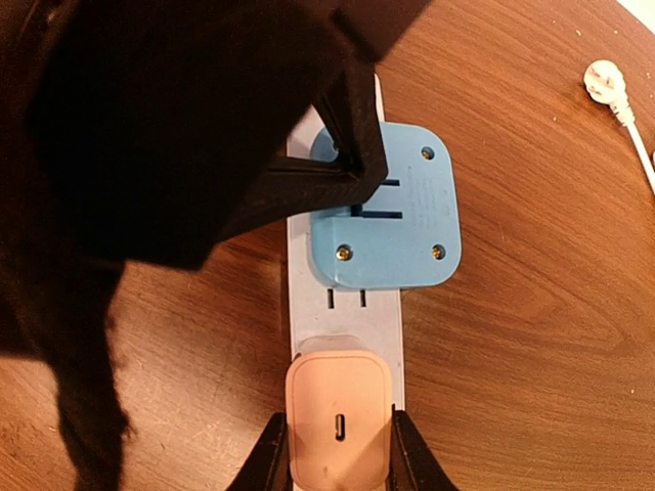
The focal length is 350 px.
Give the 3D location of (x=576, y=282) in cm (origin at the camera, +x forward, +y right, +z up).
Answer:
(17.6, 15.0, -2.4)

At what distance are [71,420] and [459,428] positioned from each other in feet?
0.68

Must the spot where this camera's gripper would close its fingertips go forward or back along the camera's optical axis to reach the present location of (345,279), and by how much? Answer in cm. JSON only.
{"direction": "forward", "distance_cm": 2.5}

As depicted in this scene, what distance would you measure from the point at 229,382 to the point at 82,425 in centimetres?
9.2

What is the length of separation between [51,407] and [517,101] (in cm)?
33.8

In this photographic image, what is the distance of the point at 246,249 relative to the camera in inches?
6.29

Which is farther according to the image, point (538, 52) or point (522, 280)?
point (538, 52)

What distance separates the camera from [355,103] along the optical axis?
78 millimetres

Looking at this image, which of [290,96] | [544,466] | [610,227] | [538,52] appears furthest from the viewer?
[538,52]

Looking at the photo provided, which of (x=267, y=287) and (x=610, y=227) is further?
(x=610, y=227)

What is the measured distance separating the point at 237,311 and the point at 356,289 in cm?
6.5

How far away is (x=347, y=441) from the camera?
0.08 meters

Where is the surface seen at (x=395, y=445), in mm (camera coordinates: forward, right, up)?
(79, 16, -52)

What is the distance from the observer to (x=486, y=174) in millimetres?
181

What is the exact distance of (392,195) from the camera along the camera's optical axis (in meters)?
0.12

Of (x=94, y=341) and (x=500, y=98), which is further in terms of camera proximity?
(x=500, y=98)

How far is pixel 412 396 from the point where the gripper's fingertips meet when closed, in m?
0.08

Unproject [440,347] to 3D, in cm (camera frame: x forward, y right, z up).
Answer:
(16.1, 5.3, -5.1)

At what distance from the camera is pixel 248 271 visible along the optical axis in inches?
6.22

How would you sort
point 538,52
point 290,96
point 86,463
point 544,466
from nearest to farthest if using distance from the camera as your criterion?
point 290,96 → point 86,463 → point 544,466 → point 538,52

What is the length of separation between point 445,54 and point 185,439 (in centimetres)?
26.7

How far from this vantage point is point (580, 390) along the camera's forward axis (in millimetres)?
165

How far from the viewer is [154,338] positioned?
0.483 ft

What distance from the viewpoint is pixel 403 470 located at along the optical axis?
6.8cm

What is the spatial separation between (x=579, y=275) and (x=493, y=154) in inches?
3.67

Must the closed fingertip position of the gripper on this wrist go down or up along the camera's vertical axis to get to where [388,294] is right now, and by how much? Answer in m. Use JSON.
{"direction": "up", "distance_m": 0.035}

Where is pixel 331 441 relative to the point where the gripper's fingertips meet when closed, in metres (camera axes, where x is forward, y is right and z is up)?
(-0.011, -0.002, 0.003)
